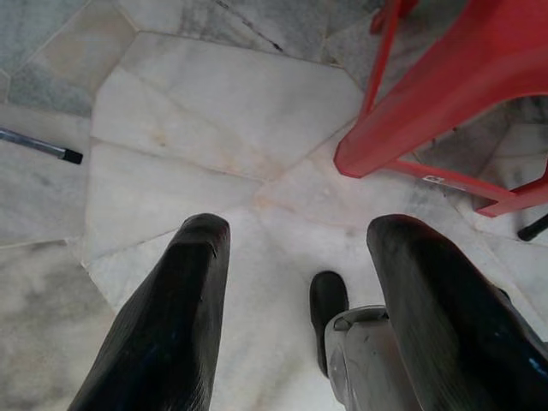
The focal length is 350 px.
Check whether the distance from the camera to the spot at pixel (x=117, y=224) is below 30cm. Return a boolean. false
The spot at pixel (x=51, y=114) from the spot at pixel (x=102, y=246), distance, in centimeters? The real-world distance between the spot at pixel (x=51, y=114) and the spot at pixel (x=102, y=246) is approximately 28.2cm.
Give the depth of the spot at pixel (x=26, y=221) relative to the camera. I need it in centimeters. As far as I can tell, the spot at pixel (x=26, y=221) is 66.1cm from the camera.
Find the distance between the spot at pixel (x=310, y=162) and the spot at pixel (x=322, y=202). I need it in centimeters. The distance of the spot at pixel (x=310, y=162) from the spot at pixel (x=322, y=202) is about 8.1cm.
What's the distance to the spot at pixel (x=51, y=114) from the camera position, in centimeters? The camera is separated from the spot at pixel (x=51, y=114) by 68.2cm.
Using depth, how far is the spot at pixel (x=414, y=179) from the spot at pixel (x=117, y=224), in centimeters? From the spot at pixel (x=414, y=179) to the spot at pixel (x=117, y=224) it is 57.3cm.
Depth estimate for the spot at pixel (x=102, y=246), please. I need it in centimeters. The depth of the spot at pixel (x=102, y=246) is 65.8cm.
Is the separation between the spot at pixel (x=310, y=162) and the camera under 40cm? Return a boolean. false
